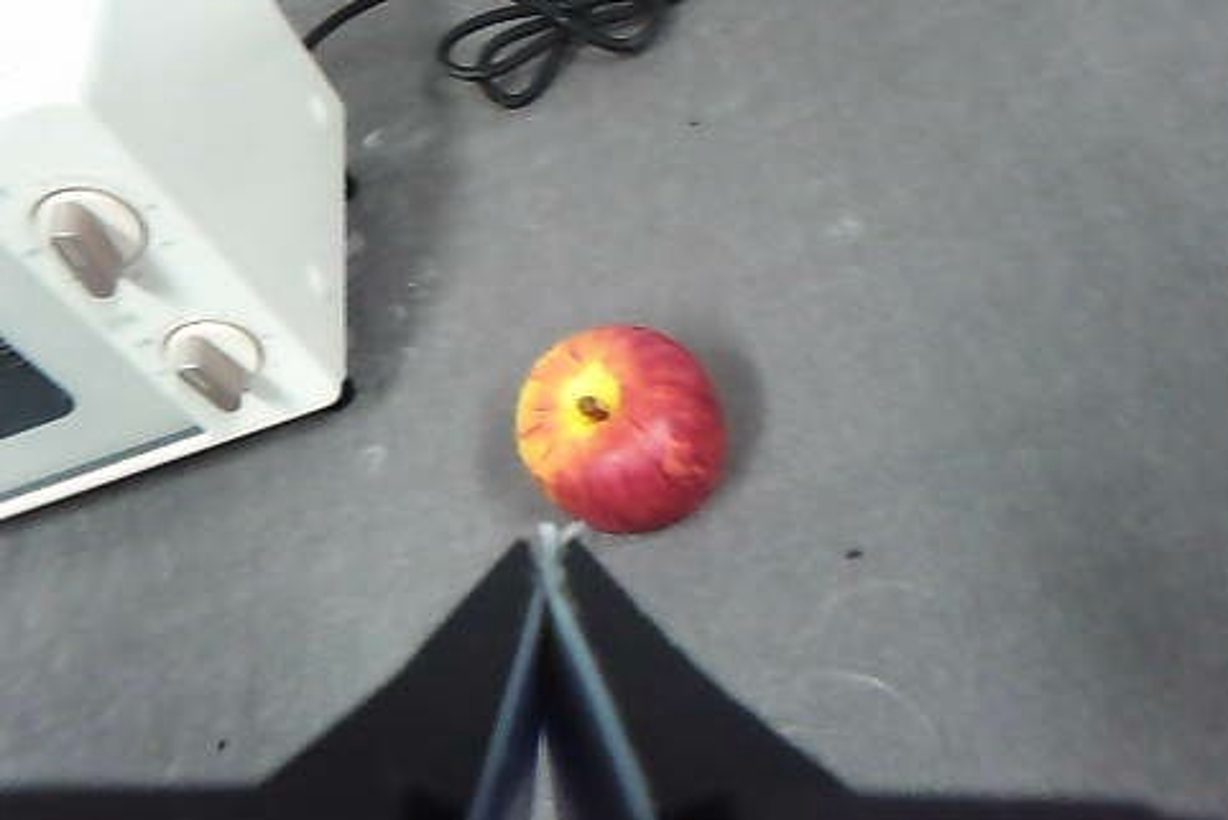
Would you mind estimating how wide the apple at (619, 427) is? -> That'd be about 0.076 metres.
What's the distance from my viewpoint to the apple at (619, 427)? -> Somewhere near 0.391 metres.
